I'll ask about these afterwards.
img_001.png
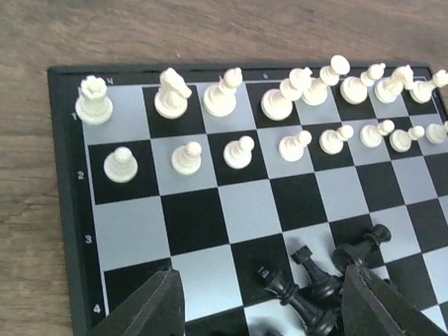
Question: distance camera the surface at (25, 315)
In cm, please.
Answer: Approximately 18.9 centimeters.

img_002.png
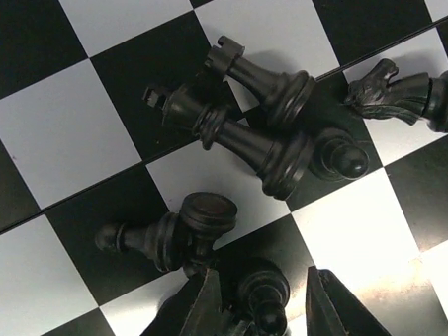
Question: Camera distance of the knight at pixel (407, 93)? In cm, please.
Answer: It's roughly 10.0 centimeters from the lens.

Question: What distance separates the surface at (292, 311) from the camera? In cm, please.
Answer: 12.0 centimeters or so.

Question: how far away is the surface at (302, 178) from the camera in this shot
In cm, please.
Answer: About 11.4 centimeters from the camera.

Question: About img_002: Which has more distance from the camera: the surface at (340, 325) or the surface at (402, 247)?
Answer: It's the surface at (402, 247).

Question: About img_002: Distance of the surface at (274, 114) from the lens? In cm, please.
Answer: Estimated at 9.6 centimeters.

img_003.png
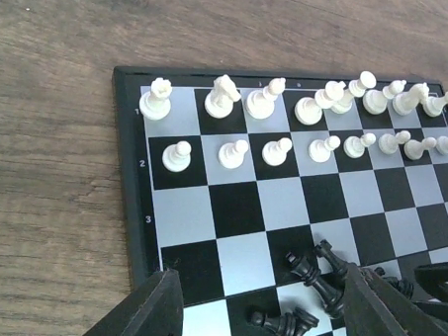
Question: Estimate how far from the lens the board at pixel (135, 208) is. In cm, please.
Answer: That's 21.6 centimeters.

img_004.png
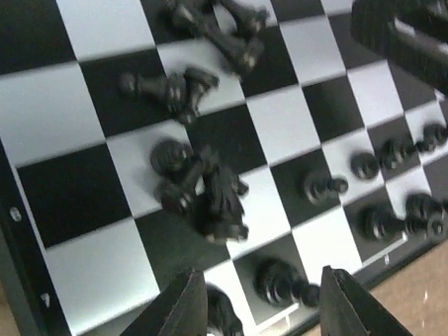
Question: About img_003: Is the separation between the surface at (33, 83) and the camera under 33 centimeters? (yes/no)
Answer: yes

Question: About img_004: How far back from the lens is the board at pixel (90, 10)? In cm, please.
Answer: 15.7 centimeters from the camera.

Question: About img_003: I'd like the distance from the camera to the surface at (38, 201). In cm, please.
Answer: The camera is 21.7 centimeters from the surface at (38, 201).

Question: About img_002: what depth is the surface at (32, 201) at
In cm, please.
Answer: Maybe 11.4 centimeters.

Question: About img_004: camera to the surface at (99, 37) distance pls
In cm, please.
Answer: Approximately 15.7 centimeters.

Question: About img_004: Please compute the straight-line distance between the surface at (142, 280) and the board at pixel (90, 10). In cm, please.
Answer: ~10.8 centimeters

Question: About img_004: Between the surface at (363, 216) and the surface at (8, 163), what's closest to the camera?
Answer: Pretty sure it's the surface at (8, 163).

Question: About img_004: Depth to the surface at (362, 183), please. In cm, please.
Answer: 19.6 centimeters or so.

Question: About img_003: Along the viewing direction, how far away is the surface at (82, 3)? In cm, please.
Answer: It's roughly 25.8 centimeters from the lens.

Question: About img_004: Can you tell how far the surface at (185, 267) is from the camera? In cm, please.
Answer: Estimated at 16.0 centimeters.

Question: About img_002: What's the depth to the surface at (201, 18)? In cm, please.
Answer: Around 10.7 centimeters.

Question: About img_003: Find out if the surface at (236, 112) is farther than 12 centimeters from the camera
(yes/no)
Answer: yes

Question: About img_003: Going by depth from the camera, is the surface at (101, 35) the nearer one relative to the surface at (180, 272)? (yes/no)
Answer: no

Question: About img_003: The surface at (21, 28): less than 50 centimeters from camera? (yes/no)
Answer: yes

